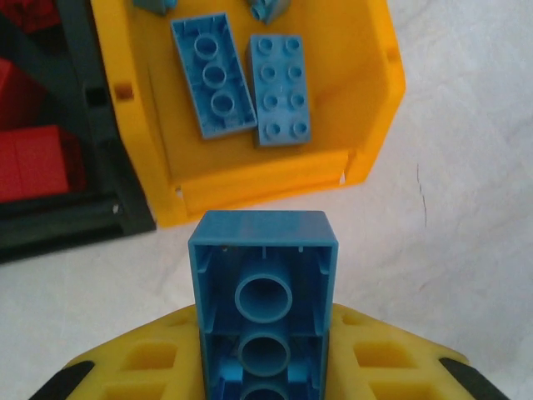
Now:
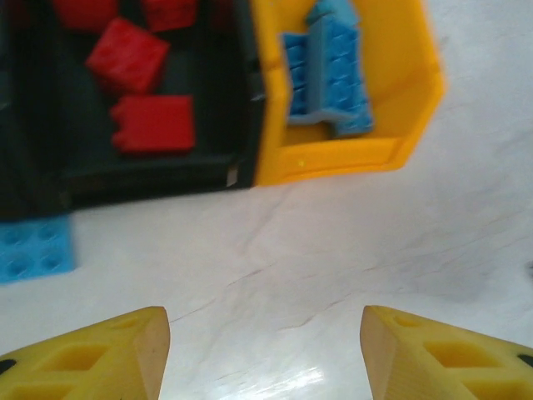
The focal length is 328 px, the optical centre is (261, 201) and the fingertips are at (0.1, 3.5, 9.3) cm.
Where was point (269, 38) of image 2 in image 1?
[113, 54]
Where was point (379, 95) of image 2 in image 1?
[327, 87]
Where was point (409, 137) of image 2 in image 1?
[363, 147]
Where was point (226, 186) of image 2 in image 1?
[124, 232]
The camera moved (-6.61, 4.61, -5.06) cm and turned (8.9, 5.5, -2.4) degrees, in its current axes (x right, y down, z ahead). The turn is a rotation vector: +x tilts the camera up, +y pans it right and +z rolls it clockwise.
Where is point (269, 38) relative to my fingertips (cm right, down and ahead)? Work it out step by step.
Same point in image 1: (113, 54)
Lens distortion: small
With the camera's turn undone = (113, 54) rotated by (-8.9, -5.5, 2.4) degrees = (89, 100)
Shift in x = 89 - 269 = -180 px
Pixels from centre = 89 - 261 = -172 px
Depth = (focal length * move right - pixels from centre * move ahead) / shift = (328 * (-6.61) - (-172) * (-5.06)) / (-180) = (-2168.08 - 870.32) / (-180) = -3038.4 / (-180) = 16.9 cm
Right of the camera = (x - centre x) * depth / focal length = (269 - 261) * 16.9 / 328 = 0.4 cm
Down from the camera = (y - centre y) * depth / focal length = (38 - 201) * 16.9 / 328 = -8.4 cm
Offset = (right, down, depth) - fingertips = (0.4, -8.4, 16.9) - (0.1, 3.5, 9.3) = (0.3, -11.9, 7.6) cm
Would the fingertips close on that exact spot? no
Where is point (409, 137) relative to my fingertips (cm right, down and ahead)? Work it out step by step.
Same point in image 1: (363, 147)
Lens distortion: small
With the camera's turn undone = (363, 147) rotated by (-8.9, -5.5, 2.4) degrees = (329, 203)
Shift in x = 329 - 409 = -80 px
Pixels from centre = 329 - 261 = 68 px
Depth = (focal length * move right - pixels from centre * move ahead) / shift = (328 * (-6.61) - 68 * (-5.06)) / (-80) = (-2168.08 - (-344.08)) / (-80) = -1824 / (-80) = 22.8 cm
Right of the camera = (x - centre x) * depth / focal length = (409 - 261) * 22.8 / 328 = 10.3 cm
Down from the camera = (y - centre y) * depth / focal length = (137 - 201) * 22.8 / 328 = -4.4 cm
Offset = (right, down, depth) - fingertips = (10.3, -4.4, 22.8) - (0.1, 3.5, 9.3) = (10.2, -7.9, 13.5) cm
Would the fingertips close on that exact spot? no
